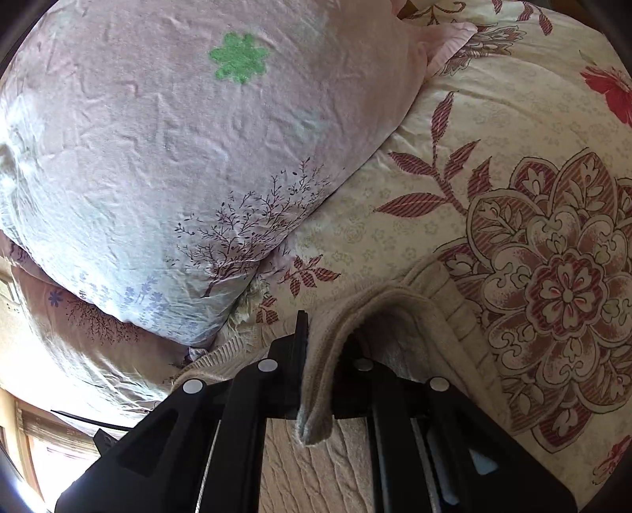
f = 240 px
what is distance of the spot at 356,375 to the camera Its depth is about 75 mm.
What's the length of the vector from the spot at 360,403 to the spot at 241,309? Roughly 177 mm in a straight line.
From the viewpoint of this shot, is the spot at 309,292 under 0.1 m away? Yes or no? no
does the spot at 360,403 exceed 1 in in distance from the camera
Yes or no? yes
